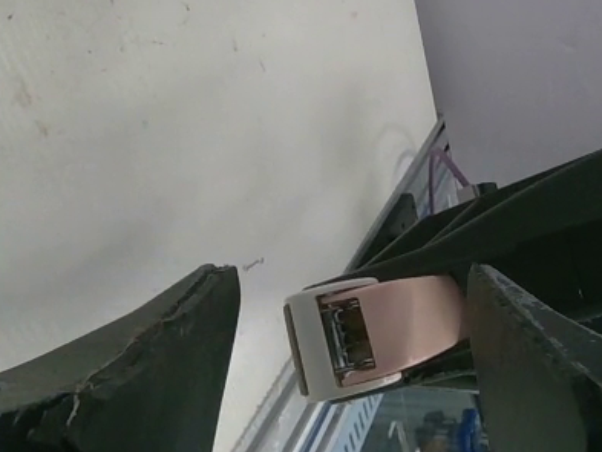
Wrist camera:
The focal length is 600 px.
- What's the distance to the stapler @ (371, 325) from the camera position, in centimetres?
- 15.2 centimetres.
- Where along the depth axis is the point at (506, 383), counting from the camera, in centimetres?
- 10.2 centimetres.
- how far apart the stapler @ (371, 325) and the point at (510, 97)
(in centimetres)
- 63.8 centimetres.
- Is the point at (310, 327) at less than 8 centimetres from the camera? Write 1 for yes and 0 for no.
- 0
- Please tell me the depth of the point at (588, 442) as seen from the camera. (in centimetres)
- 6.5 centimetres.
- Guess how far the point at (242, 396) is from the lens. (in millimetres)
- 335 millimetres.
